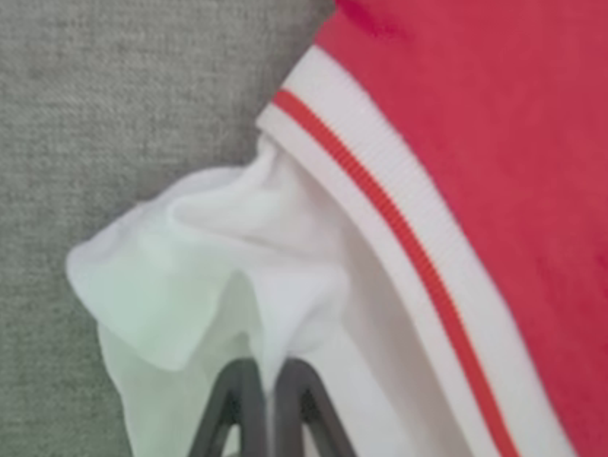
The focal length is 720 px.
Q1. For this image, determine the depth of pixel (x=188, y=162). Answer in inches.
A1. Its depth is about 5.5 inches.

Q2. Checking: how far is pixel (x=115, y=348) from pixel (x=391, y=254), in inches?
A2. They're about 2.0 inches apart.

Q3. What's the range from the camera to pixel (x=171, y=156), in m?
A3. Somewhere near 0.138 meters.

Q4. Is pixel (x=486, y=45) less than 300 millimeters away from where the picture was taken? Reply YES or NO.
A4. YES

